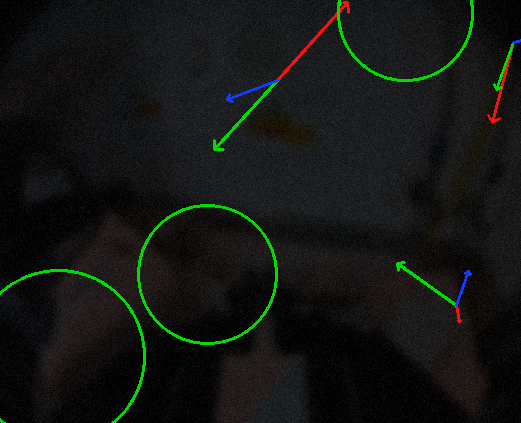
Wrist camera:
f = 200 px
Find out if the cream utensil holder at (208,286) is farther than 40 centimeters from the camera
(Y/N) N.
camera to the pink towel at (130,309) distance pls 31.4 centimeters.
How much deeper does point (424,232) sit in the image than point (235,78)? 6.2 centimeters.
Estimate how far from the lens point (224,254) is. 29.3 centimeters.
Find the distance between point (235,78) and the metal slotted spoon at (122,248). 44.3 centimeters.
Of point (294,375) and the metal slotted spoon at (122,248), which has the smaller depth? Point (294,375).
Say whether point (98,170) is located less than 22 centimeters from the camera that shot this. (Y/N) N.
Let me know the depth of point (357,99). 20.6 centimeters.
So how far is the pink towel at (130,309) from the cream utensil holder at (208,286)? 23.1 centimeters.
